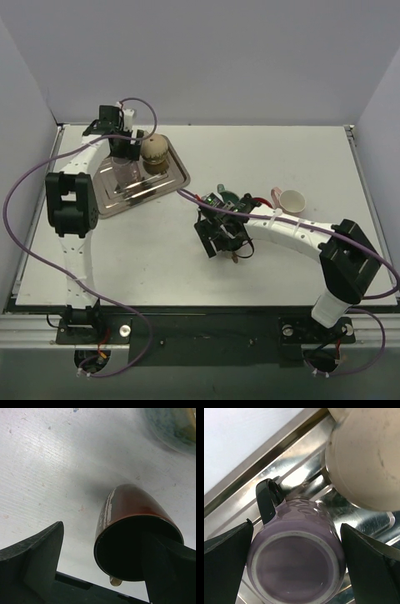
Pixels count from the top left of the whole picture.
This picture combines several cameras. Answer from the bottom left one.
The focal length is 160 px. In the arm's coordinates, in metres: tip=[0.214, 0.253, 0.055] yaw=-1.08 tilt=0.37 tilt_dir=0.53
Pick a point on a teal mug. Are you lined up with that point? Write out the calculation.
Teal mug: at (190, 427)
Going straight down, the gripper lands at: (99, 525)
Gap right in the picture ≈ 0.048 m
Gap up in the picture ≈ 0.083 m
Picture right, in the arm's axes = (cos(yaw), sin(yaw)) = (cos(-1.08), sin(-1.08)) = (0.471, -0.882)
Picture up, in the arm's axes = (-sin(yaw), cos(yaw)) = (0.882, 0.471)
Move = gap right × picture right + gap up × picture up = 0.048 × (0.471, -0.882) + 0.083 × (0.882, 0.471) = (0.096, -0.003) m
New position = tip + move = (0.214, 0.253) + (0.096, -0.003) = (0.310, 0.250) m
Length of the move = √(0.096² + (-0.003)²) = 0.096 m
Lined up (within 0.02 m)? 0.096 ≥ 0.02, so no
